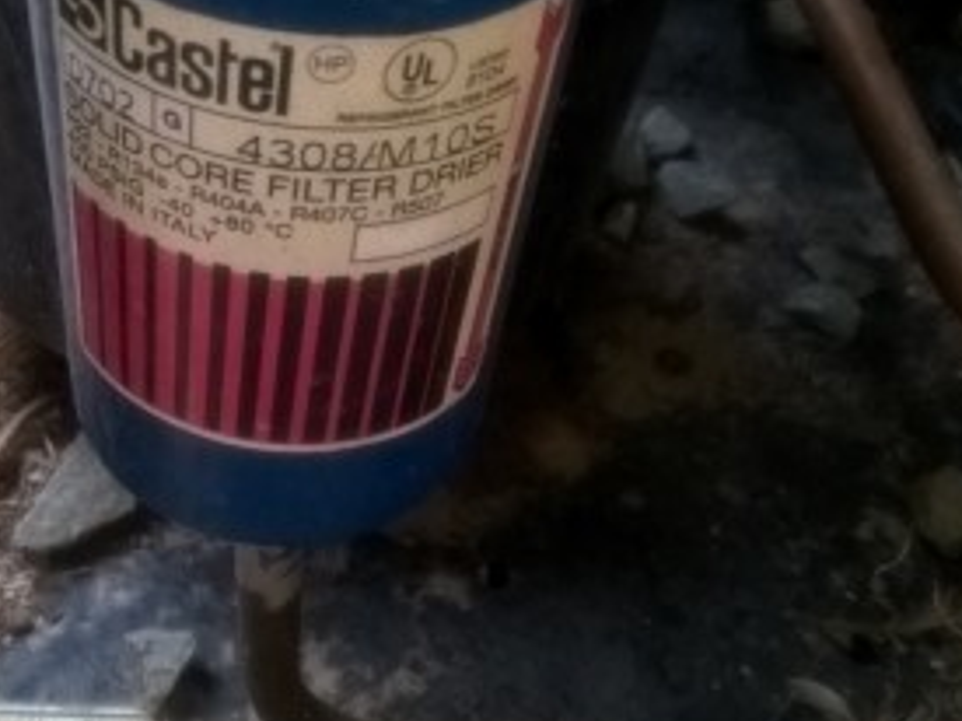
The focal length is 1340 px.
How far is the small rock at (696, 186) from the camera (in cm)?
45.6
